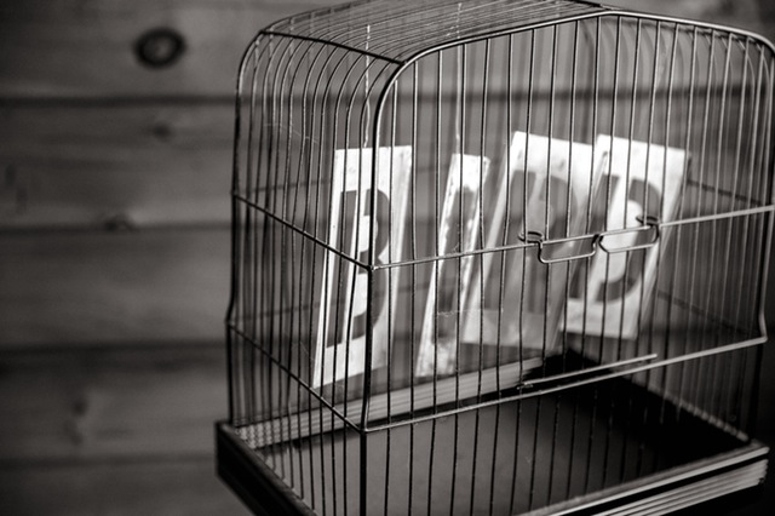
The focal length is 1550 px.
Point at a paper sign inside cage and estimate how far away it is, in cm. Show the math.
Location: (356, 246)
Opposite edges: (339, 379), (378, 149)
Span in pixels = sqrt((378 - 339)^2 + (379 - 149)^2) = 233 px
True span: about 13.2 cm
Distance from the camera = focal length * true span / span in pixels = 1550 * 13.2 / 233 = 87.8 cm
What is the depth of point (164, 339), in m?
1.228
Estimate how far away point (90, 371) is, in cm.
122.7
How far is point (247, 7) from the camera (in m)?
1.145
